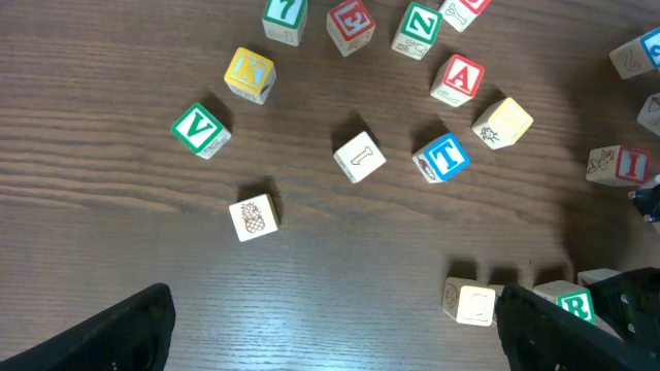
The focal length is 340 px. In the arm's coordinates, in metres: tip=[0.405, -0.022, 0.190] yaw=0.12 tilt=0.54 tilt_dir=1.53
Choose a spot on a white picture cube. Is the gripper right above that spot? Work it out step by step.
White picture cube: pixel (358, 156)
Where the gripper would land: (308, 241)
Error right in the picture ~ 0.038 m
Error up in the picture ~ 0.070 m
Picture right, in the arm's axes = (cos(yaw), sin(yaw)) = (cos(0.12), sin(0.12)) = (0.993, 0.120)
Picture up, in the arm's axes = (-sin(yaw), cos(yaw)) = (-0.120, 0.993)
Move = error right * picture right + error up * picture up = 0.038 * (0.993, 0.120) + 0.070 * (-0.120, 0.993) = (0.029, 0.074) m
Goal = tip + move = (0.405, -0.022) + (0.029, 0.074) = (0.434, 0.052) m
Distance to move = sqrt(0.029**2 + 0.074**2) = 0.079 m
Lined up (within 0.02 m)? 0.079 >= 0.02, so no
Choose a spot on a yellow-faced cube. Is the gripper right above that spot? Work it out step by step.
Yellow-faced cube: pixel (502, 124)
Where the gripper would land: (308, 241)
Error right in the picture ~ 0.159 m
Error up in the picture ~ 0.101 m
Picture right, in the arm's axes = (cos(yaw), sin(yaw)) = (cos(0.12), sin(0.12)) = (0.993, 0.120)
Picture up, in the arm's axes = (-sin(yaw), cos(yaw)) = (-0.120, 0.993)
Move = error right * picture right + error up * picture up = 0.159 * (0.993, 0.120) + 0.101 * (-0.120, 0.993) = (0.146, 0.119) m
Goal = tip + move = (0.405, -0.022) + (0.146, 0.119) = (0.551, 0.097) m
Distance to move = sqrt(0.146**2 + 0.119**2) = 0.188 m
Lined up (within 0.02 m)? 0.188 >= 0.02, so no
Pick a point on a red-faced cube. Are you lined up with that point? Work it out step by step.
Red-faced cube: pixel (457, 82)
Where the gripper would land: (308, 241)
Error right in the picture ~ 0.120 m
Error up in the picture ~ 0.134 m
Picture right, in the arm's axes = (cos(yaw), sin(yaw)) = (cos(0.12), sin(0.12)) = (0.993, 0.120)
Picture up, in the arm's axes = (-sin(yaw), cos(yaw)) = (-0.120, 0.993)
Move = error right * picture right + error up * picture up = 0.120 * (0.993, 0.120) + 0.134 * (-0.120, 0.993) = (0.103, 0.147) m
Goal = tip + move = (0.405, -0.022) + (0.103, 0.147) = (0.508, 0.125) m
Distance to move = sqrt(0.103**2 + 0.147**2) = 0.179 m
Lined up (within 0.02 m)? 0.179 >= 0.02, so no
